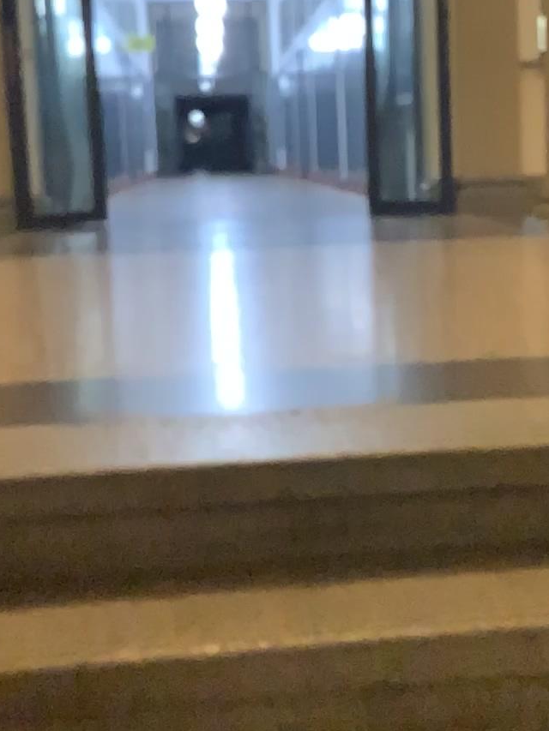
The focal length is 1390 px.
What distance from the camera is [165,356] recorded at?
2.83m

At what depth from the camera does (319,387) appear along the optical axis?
2.40 m

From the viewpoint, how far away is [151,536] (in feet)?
6.55

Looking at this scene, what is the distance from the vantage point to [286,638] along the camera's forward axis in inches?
66.6

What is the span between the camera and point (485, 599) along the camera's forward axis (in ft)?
5.73

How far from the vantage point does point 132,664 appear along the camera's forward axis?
5.52ft

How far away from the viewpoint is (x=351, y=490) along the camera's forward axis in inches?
78.8

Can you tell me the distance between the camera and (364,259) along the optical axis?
176 inches
